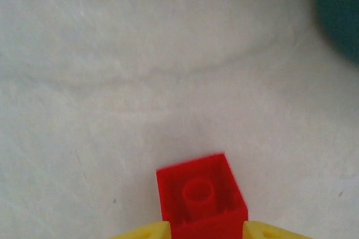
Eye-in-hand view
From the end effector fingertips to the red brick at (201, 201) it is 0.016 m.
